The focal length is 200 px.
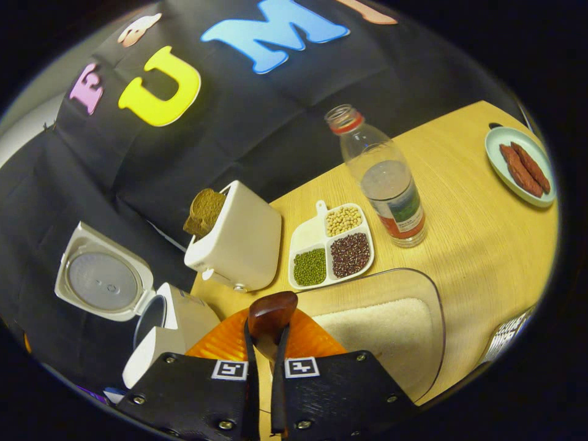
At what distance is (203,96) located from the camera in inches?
16.53

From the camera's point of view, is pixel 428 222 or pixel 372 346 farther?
pixel 428 222

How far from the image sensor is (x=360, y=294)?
0.855ft

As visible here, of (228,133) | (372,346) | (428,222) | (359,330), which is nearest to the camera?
(372,346)

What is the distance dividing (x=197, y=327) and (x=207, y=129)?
1.921ft

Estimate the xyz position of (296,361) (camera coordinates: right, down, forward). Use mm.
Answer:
(4, 72, 68)

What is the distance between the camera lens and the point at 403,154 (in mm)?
380

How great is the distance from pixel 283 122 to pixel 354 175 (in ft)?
1.32

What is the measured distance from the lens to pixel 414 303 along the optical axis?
0.633 ft

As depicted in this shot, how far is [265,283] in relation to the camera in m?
0.38

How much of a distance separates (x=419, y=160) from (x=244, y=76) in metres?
0.49

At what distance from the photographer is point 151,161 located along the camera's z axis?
0.56 meters

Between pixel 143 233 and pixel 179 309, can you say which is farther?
pixel 143 233

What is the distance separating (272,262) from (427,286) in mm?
298

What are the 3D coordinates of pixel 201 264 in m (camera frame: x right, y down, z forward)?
(-0.166, 0.092, 0.322)

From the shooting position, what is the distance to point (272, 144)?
53.4 cm

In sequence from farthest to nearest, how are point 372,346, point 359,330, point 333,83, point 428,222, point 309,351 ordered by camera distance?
point 333,83, point 428,222, point 359,330, point 372,346, point 309,351

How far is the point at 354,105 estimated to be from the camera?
424 millimetres

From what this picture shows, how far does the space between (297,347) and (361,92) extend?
57.9 centimetres

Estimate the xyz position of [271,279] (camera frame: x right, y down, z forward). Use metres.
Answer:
(-0.043, 0.137, 0.387)

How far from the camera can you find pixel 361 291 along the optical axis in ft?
0.86

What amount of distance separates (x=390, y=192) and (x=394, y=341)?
196 mm

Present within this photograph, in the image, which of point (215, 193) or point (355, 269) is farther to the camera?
point (215, 193)
